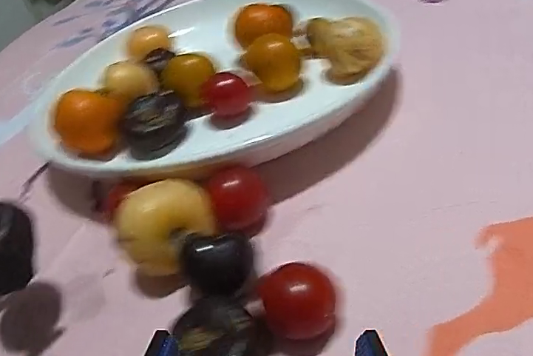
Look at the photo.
Operator: If you index the photo as a matrix with rows counted from the top, does the red tomato at [296, 295] sit in an earlier row than the dark wrinkled fruit at [156, 118]?
Robot: no
Operator: Suppose the red tomato at [296, 295] gets towed away from the dark wrinkled fruit at [156, 118]. Which side of the red tomato at [296, 295] is at the front, right or left?
Robot: right
Operator: Would a stick that only spans the distance from the camera to the dark wrinkled fruit at [156, 118] be long enough to touch the red tomato at [296, 295] from the camera?
Robot: yes
Operator: If the picture loses rows of pixels from its bottom, does the red tomato at [296, 295] outlast the dark wrinkled fruit at [156, 118]?
Robot: no
Operator: Suppose a gust pushed the red tomato at [296, 295] rightward in the camera's view. Would that bring it nearer to the dark wrinkled fruit at [156, 118] side to side?
Robot: no
Operator: Would a student be correct in claiming the camera is closer to the red tomato at [296, 295] than to the dark wrinkled fruit at [156, 118]?
Robot: yes
